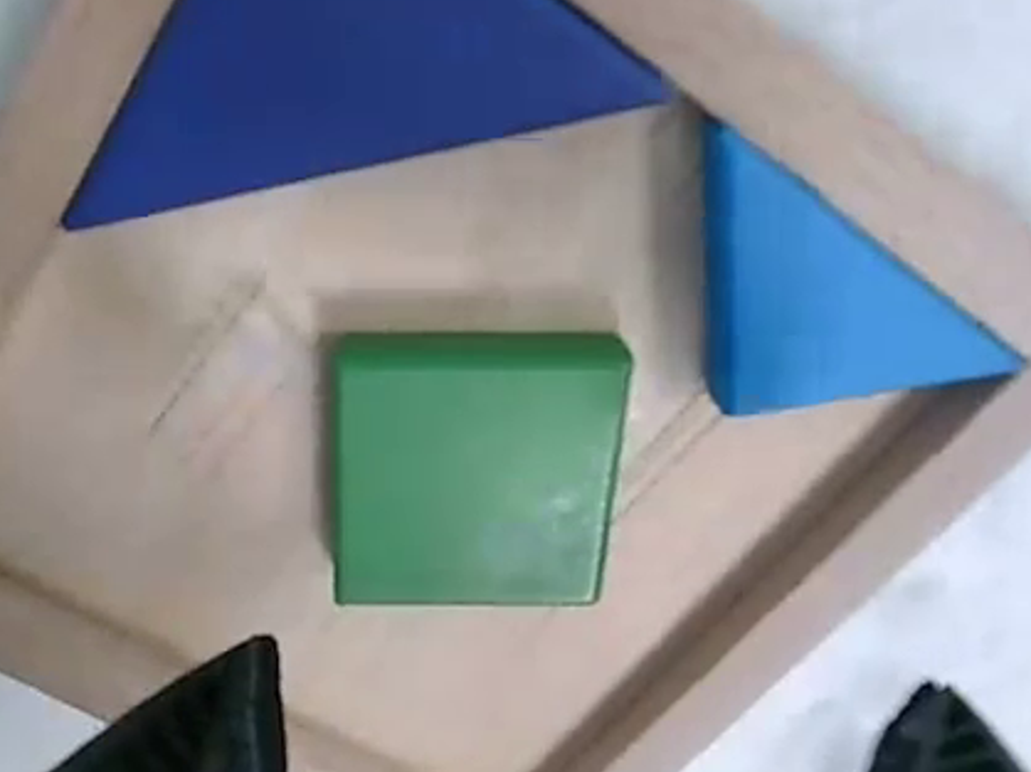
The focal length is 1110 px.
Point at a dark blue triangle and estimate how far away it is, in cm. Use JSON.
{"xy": [346, 53], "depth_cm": 11.9}
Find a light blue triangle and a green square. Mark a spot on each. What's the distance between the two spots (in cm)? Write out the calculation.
Light blue triangle: pixel (815, 289), depth ≈ 12.9 cm
Green square: pixel (479, 464), depth ≈ 14.3 cm
Offset in the image plane ≈ 4.2 cm
Depth offset = 14.3 − 12.9 = 1.4 cm
Distance = √(offset in the image plane² + depth offset²) = √(4.2² + 1.4²) = 4.4 cm
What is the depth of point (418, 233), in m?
0.134
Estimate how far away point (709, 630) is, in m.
0.160
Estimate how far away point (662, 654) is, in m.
0.163
